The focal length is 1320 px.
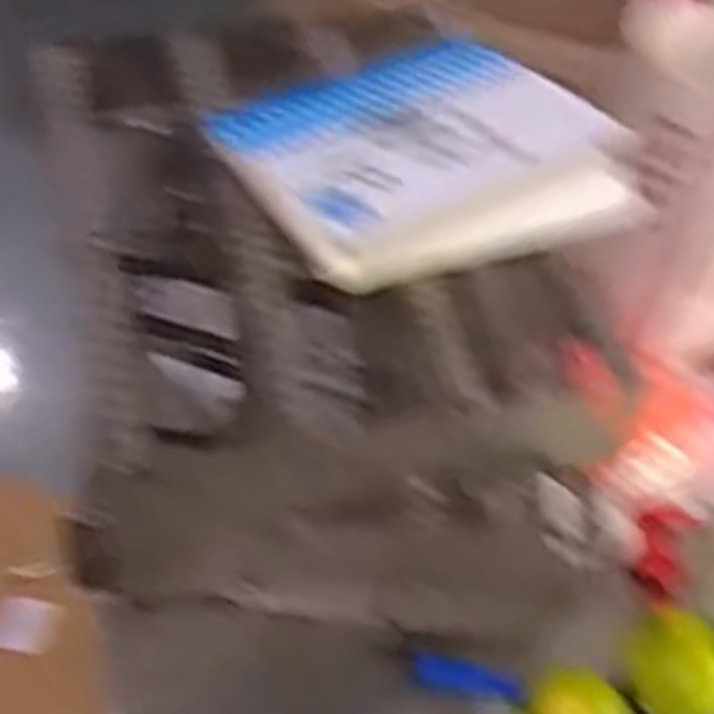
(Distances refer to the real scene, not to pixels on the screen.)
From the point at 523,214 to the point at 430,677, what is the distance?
26.9cm

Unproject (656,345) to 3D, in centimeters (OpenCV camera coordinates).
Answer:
(20.3, -0.7, 89.6)

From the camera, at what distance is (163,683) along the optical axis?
2.453 feet

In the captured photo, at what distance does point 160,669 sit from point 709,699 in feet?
1.002

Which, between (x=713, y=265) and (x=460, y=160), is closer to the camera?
(x=460, y=160)

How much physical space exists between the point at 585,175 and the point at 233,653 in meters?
0.321

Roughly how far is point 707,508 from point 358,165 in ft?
1.105

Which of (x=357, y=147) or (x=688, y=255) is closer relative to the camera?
(x=357, y=147)

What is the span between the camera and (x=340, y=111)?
0.668m

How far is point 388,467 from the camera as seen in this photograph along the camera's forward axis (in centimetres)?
57.6

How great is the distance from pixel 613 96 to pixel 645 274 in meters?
0.120

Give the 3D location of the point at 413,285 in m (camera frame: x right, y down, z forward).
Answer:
(0.027, -0.033, 0.624)

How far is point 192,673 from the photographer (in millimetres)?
743

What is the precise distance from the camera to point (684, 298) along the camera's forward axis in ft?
2.843

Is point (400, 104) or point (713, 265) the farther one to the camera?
point (713, 265)

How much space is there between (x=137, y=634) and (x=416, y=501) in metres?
0.210

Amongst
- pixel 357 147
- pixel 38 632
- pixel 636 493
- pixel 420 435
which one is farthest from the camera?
pixel 38 632

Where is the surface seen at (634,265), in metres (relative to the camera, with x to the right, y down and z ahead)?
(0.179, -0.059, 0.852)

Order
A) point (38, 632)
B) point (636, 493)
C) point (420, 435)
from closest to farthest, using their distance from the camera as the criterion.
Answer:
1. point (420, 435)
2. point (636, 493)
3. point (38, 632)

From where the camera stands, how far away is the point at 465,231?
0.632 meters

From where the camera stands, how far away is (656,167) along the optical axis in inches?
32.53

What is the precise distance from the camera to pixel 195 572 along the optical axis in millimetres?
625

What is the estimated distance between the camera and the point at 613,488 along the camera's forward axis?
0.783m
